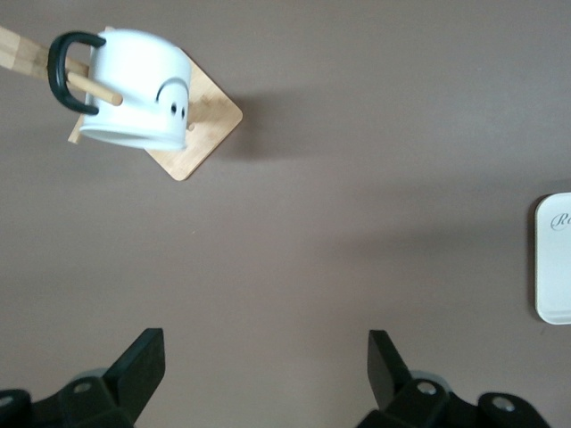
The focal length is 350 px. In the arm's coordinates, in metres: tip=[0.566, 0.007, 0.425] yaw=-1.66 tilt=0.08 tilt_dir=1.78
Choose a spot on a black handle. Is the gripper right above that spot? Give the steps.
Black handle: at (58, 49)
Where the gripper would land: (301, 225)
Offset right in the picture ≈ -0.166 m
Offset up in the picture ≈ 0.180 m
Picture right, in the arm's axes = (cos(yaw), sin(yaw)) = (cos(-1.66), sin(-1.66)) = (-0.089, -0.996)
Picture up, in the arm's axes = (-sin(yaw), cos(yaw)) = (0.996, -0.089)
Move = offset right · picture right + offset up · picture up = -0.166 · (-0.089, -0.996) + 0.180 · (0.996, -0.089) = (0.194, 0.149) m
Goal = tip + move = (0.566, 0.007) + (0.194, 0.149) = (0.760, 0.156) m
Distance to move = √(0.194² + 0.149²) = 0.245 m
Lined up (within 0.02 m)? 0.245 ≥ 0.02, so no
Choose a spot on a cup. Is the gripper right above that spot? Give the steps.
Cup: at (134, 62)
Where the gripper would land: (301, 225)
Offset right in the picture ≈ -0.125 m
Offset up in the picture ≈ 0.180 m
Picture right, in the arm's axes = (cos(yaw), sin(yaw)) = (cos(-1.66), sin(-1.66)) = (-0.089, -0.996)
Picture up, in the arm's axes = (-sin(yaw), cos(yaw)) = (0.996, -0.089)
Move = offset right · picture right + offset up · picture up = -0.125 · (-0.089, -0.996) + 0.180 · (0.996, -0.089) = (0.190, 0.108) m
Goal = tip + move = (0.566, 0.007) + (0.190, 0.108) = (0.756, 0.115) m
Distance to move = √(0.190² + 0.108²) = 0.219 m
Lined up (within 0.02 m)? 0.219 ≥ 0.02, so no
